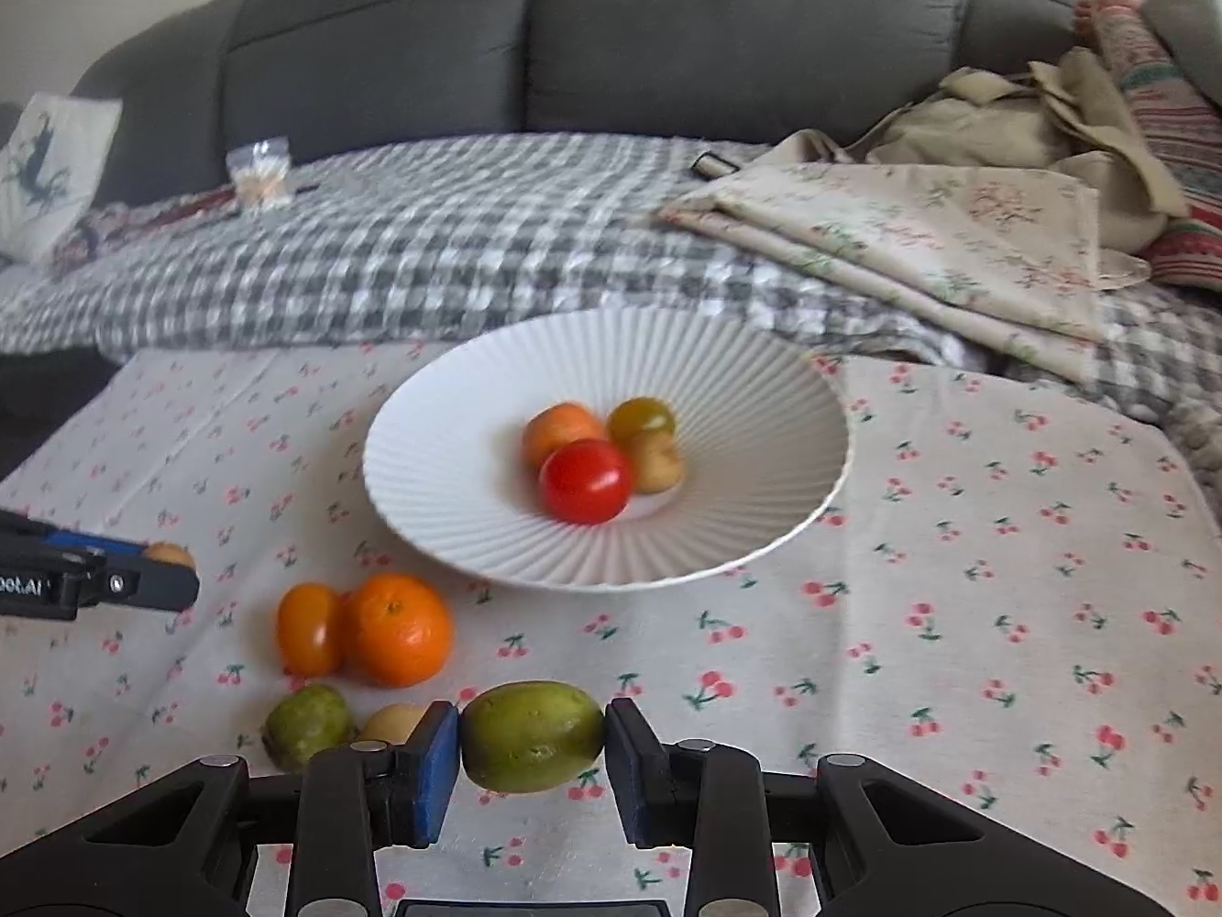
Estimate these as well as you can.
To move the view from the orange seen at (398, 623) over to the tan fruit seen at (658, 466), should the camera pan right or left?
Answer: Right.
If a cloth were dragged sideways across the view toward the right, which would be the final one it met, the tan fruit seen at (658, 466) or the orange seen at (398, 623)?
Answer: The tan fruit.
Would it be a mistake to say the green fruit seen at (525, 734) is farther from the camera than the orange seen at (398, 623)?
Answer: Yes.
